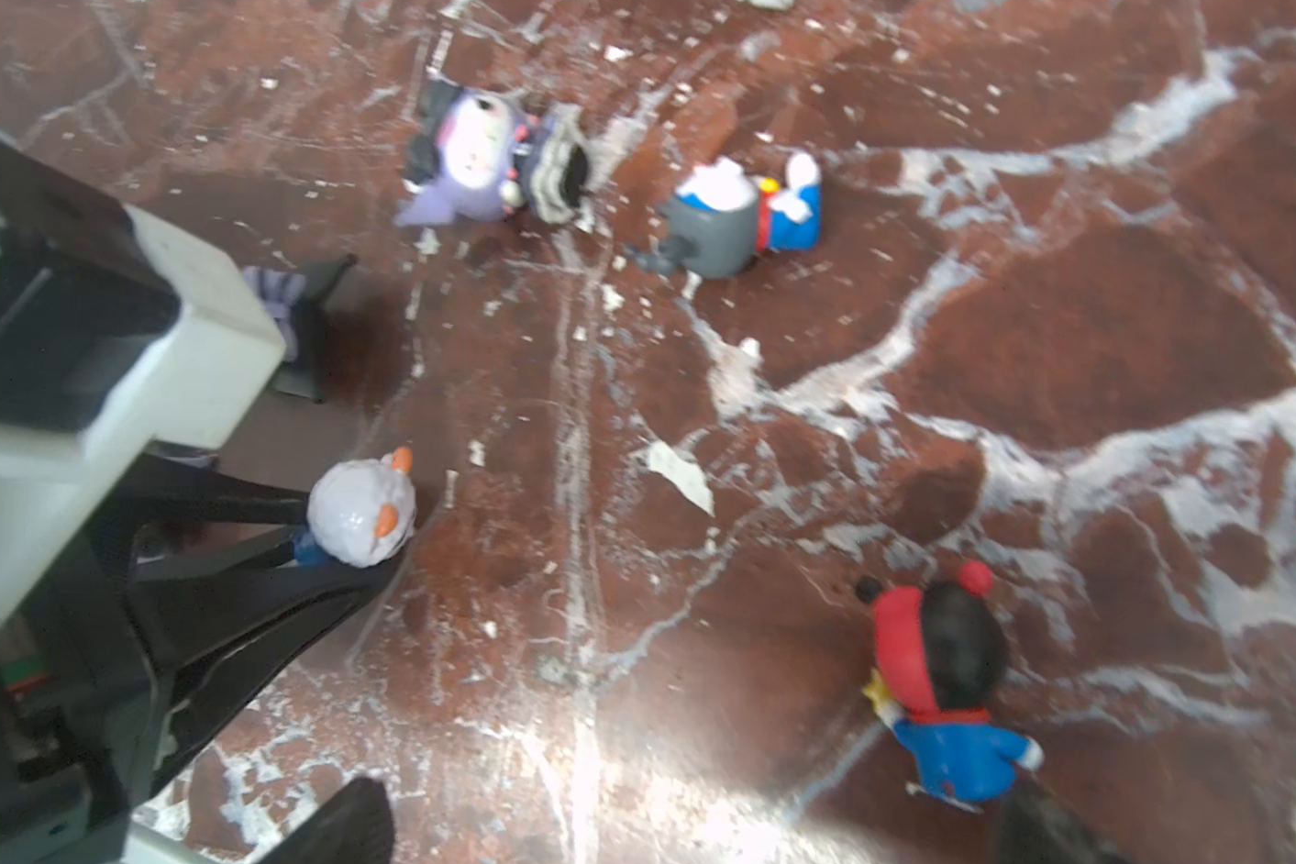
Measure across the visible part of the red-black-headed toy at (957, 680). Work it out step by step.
True span ≈ 3.5 cm
Opposite edges: (873, 704), (1007, 667)
Span in the image = √((1007 - 873)² + (704 - 667)²) = 139 px
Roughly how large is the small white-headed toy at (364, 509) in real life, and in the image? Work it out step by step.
True span ≈ 2.9 cm
Opposite edges: (352, 461), (378, 562)
Span in the image = √((378 - 352)² + (562 - 461)²) = 104 px
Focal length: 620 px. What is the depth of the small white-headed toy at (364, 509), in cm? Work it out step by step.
Depth = focal length · true span / span in the image = 620 · 2.9 / 104 = 17.3 cm
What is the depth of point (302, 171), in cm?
26.3
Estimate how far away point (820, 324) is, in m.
0.185
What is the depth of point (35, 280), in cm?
8.6
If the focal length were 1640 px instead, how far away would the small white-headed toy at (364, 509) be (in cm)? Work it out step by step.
Depth = focal length · true span / span in the image = 1640 · 2.9 / 104 = 45.7 cm
